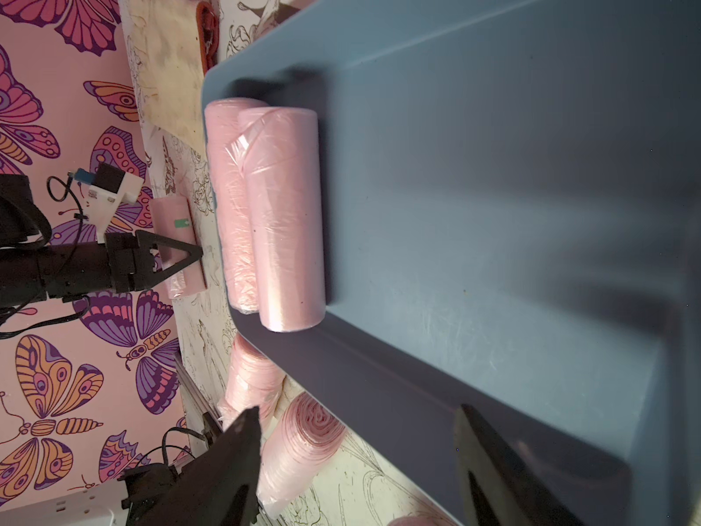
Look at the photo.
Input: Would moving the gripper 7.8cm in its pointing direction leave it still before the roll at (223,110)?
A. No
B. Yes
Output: B
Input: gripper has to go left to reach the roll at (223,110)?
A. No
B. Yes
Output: B
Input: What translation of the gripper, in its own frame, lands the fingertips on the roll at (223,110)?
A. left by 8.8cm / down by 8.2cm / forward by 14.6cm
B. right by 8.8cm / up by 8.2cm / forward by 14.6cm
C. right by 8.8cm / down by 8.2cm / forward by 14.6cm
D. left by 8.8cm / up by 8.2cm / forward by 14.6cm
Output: D
